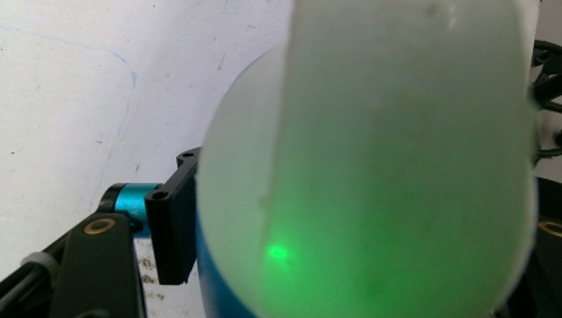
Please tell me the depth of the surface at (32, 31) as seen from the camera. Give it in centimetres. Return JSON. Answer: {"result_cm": 25.0}
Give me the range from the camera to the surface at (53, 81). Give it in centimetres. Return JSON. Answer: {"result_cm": 24.1}
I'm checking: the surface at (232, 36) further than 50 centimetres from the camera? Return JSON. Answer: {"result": false}
